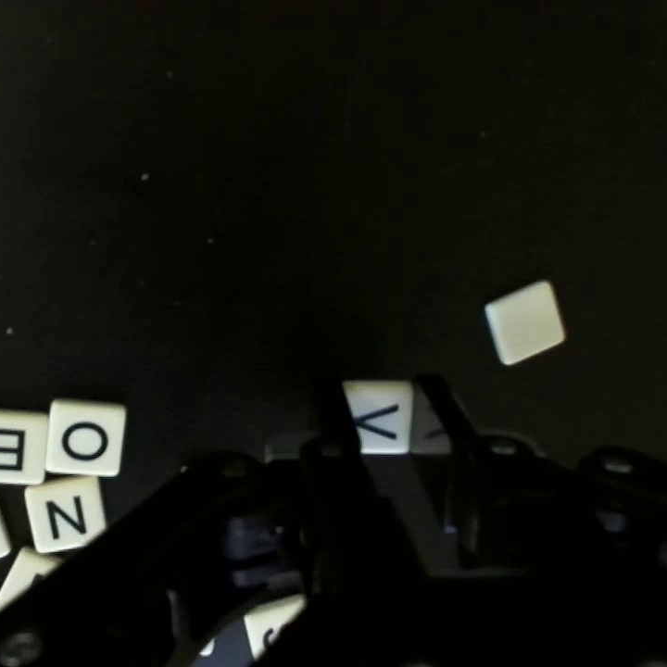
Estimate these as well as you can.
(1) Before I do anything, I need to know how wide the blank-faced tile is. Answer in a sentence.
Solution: The blank-faced tile is roughly 2.2 cm across.
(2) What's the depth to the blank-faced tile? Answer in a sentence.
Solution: Relative to the camera, the blank-faced tile sits at a depth of 19.3 cm.
